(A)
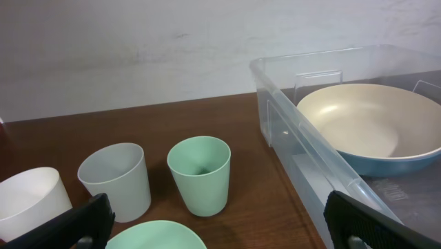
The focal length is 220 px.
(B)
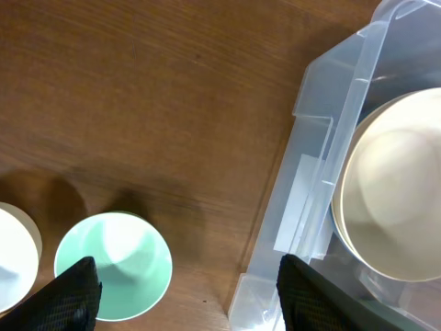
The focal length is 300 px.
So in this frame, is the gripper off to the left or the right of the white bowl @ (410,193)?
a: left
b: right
a

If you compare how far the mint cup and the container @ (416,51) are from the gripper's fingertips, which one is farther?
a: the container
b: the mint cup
a

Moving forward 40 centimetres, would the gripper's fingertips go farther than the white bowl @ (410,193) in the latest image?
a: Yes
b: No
a

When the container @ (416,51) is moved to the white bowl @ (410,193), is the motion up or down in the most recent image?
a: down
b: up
a

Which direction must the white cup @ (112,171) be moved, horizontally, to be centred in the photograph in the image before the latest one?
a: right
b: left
a

